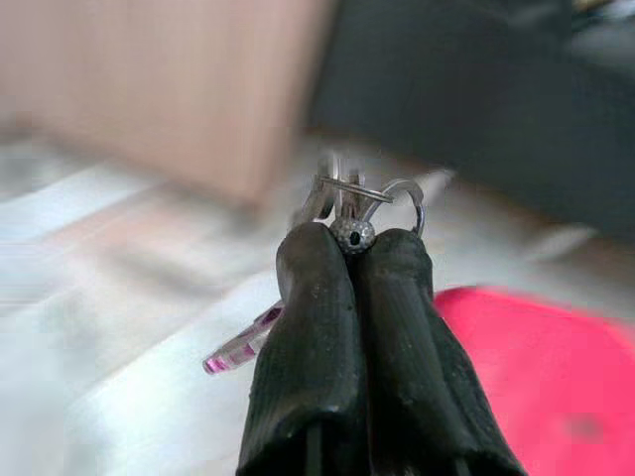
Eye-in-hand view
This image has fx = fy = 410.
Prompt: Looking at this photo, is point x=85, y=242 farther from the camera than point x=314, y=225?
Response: Yes.

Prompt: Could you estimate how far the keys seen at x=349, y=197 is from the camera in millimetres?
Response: 104

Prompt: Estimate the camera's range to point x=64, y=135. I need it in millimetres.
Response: 775

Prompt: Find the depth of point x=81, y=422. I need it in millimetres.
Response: 637

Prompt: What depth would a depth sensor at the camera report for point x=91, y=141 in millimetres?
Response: 775

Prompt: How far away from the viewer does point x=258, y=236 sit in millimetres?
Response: 934

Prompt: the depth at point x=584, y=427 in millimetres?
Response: 386

